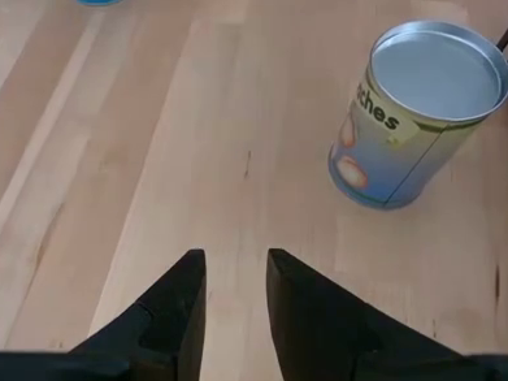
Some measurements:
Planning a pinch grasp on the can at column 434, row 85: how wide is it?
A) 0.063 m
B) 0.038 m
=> A)
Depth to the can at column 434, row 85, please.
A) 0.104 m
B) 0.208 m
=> B)
